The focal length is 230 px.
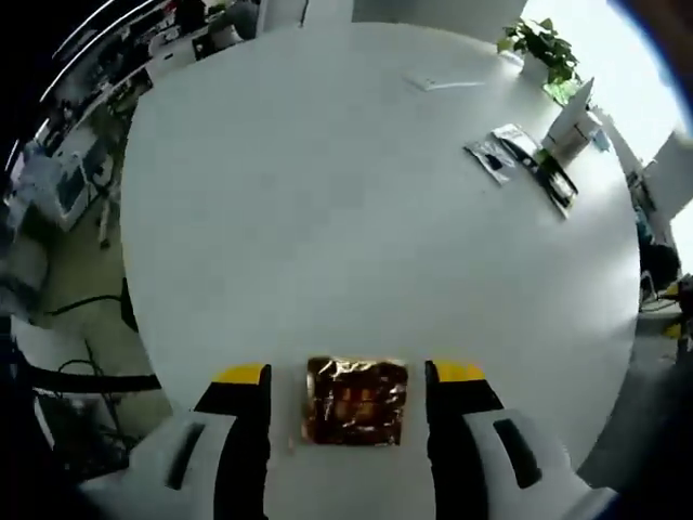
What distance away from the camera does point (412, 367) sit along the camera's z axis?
133 mm

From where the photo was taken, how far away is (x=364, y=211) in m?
0.174

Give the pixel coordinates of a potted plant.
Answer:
(545, 44)

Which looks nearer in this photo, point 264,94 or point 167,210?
point 167,210

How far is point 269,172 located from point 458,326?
19.7 centimetres

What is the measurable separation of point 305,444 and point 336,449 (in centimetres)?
2.0

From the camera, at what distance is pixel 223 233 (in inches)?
6.37

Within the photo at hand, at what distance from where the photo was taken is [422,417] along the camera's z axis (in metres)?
0.120

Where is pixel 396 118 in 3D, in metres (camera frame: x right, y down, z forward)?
(0.053, -0.162, 0.224)

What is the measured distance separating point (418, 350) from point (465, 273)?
68mm

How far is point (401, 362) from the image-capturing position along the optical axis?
135mm

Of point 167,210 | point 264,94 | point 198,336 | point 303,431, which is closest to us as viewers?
point 303,431

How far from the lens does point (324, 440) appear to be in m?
0.110

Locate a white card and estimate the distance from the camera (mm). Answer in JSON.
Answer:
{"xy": [444, 81], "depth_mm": 289}

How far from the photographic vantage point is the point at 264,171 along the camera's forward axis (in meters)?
0.185

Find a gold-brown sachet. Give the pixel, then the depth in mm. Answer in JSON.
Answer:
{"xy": [355, 401], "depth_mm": 121}

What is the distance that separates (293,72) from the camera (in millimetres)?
271

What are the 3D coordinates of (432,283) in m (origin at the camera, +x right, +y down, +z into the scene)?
(0.058, 0.016, 0.155)

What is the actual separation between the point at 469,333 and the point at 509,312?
0.144 ft

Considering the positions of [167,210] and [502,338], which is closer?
[502,338]

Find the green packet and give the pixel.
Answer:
(547, 179)

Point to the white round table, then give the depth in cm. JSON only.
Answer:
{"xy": [325, 217], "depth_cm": 17.0}
